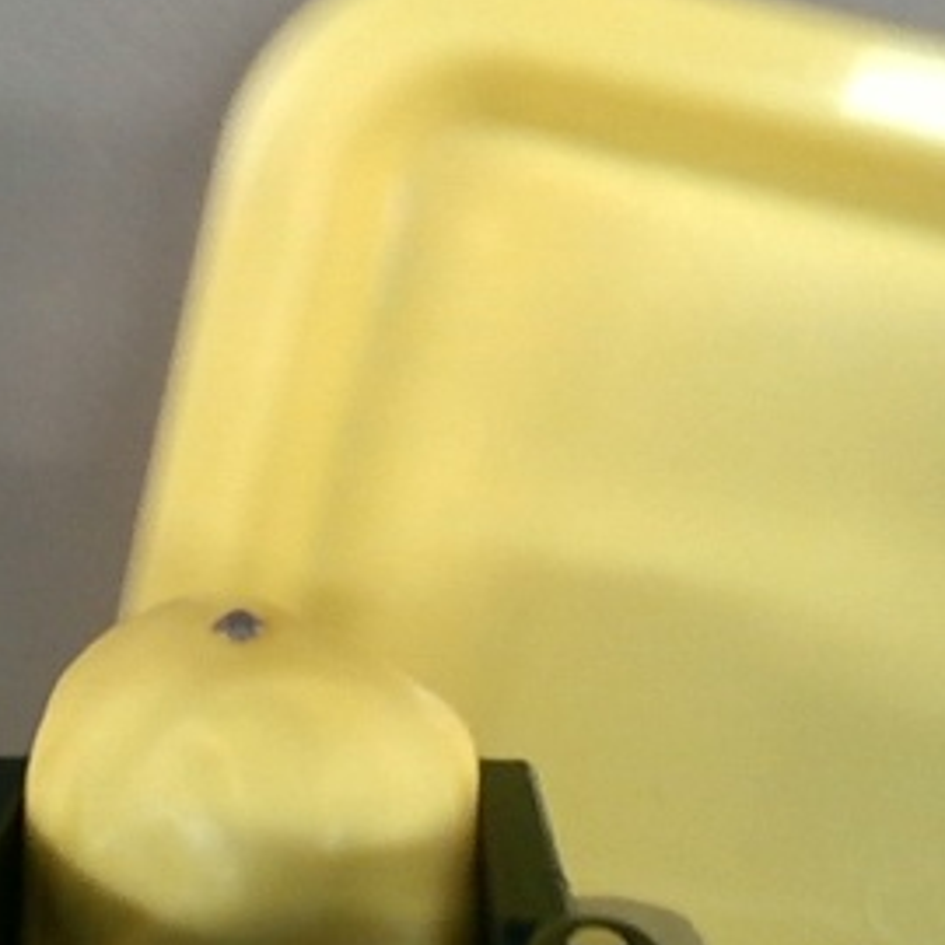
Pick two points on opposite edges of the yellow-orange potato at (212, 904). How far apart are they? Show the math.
Real size ≈ 4.4 cm
Edge pixels: (25, 902), (469, 908)
Size in pixels = √((469 - 25)² + (908 - 902)²) = 444 px
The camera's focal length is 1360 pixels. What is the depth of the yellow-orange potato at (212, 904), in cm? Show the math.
Depth = focal length × real size / size in pixels = 1360 × 4.4 / 444 = 13.5 cm
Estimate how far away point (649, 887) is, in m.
0.23
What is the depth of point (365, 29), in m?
0.20
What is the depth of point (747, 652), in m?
0.22
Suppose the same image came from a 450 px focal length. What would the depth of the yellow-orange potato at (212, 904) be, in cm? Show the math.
Depth = focal length × real size / size in pixels = 450 × 4.4 / 444 = 4.5 cm
